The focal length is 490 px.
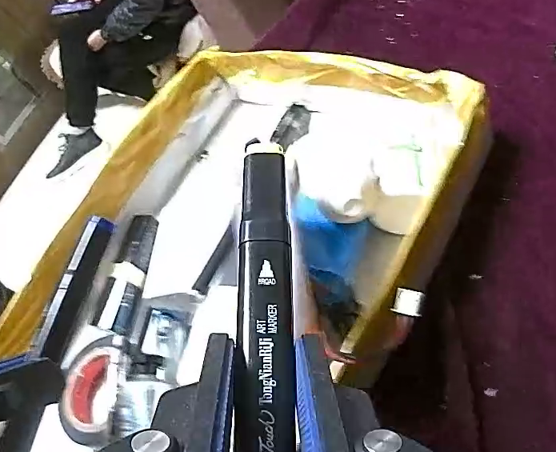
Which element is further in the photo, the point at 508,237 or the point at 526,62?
the point at 526,62

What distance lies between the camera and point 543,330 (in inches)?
6.45

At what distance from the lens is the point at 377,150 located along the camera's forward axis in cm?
21.0

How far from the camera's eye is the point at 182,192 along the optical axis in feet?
0.99

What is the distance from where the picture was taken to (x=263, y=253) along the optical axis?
5.21 inches

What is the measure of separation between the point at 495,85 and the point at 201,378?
8.77 inches

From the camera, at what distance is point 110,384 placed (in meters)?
0.23

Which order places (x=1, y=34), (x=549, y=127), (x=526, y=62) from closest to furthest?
(x=549, y=127), (x=526, y=62), (x=1, y=34)

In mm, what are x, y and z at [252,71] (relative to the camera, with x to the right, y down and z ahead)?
(-15, -94, 288)

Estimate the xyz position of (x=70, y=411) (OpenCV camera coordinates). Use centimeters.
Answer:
(-10.7, 9.6, 22.5)

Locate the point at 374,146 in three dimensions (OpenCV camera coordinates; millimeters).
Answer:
(43, -35, 214)

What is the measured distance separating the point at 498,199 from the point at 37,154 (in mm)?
2942

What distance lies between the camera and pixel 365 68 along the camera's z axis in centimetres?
23.6

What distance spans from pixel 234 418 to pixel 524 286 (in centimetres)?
12.9

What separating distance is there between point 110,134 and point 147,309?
2108mm

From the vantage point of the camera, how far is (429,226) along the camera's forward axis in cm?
17.7

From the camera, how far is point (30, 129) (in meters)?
2.75

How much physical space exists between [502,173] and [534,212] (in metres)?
0.03

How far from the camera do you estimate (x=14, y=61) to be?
8.508 ft

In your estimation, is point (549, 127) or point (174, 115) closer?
point (549, 127)

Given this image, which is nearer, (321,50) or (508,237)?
(508,237)

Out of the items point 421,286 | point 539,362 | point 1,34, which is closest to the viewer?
point 539,362

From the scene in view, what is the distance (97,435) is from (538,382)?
0.631ft
